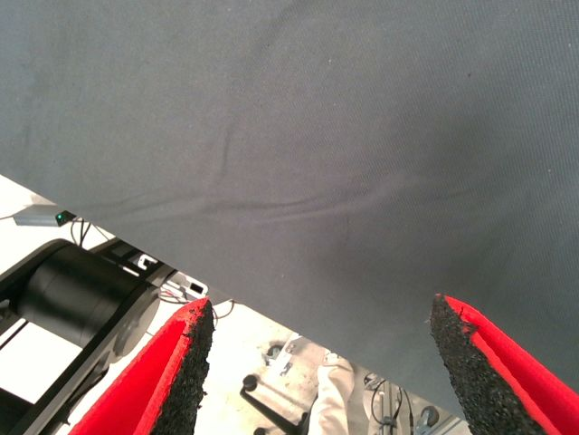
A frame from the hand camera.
camera depth of the spot at 550,265 ... 176 mm
depth reading for the spot at 408,27 ... 146 mm
viewer distance to the spot at 546,304 ... 185 mm
closer to viewer the spot at 106,304 vs the spot at 162,186 ... the spot at 162,186
the spot at 190,130 range from camera ... 188 mm
camera range to the spot at 550,265 ... 176 mm
